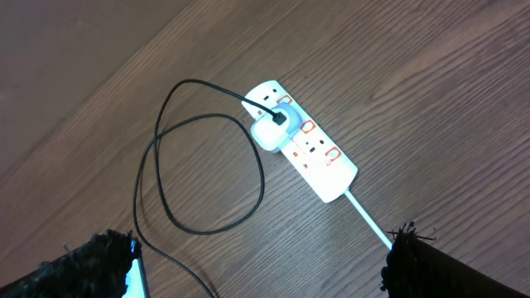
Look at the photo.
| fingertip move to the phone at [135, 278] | 21 centimetres to the left, then 31 centimetres down, then 24 centimetres forward |
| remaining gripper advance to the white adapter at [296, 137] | 29 centimetres |
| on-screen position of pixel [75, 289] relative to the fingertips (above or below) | below |
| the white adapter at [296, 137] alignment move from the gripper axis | 5 centimetres to the right, then 8 centimetres down |
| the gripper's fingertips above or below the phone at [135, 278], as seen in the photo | above |
